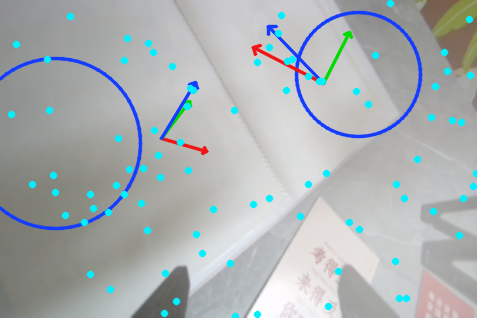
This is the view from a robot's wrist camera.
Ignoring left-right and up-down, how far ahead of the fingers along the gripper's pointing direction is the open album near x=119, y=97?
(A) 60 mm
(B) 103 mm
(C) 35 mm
(B) 103 mm

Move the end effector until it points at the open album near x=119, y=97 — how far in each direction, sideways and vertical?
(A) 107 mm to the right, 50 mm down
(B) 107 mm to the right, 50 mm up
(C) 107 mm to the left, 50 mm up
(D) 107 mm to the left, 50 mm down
(C) 107 mm to the left, 50 mm up

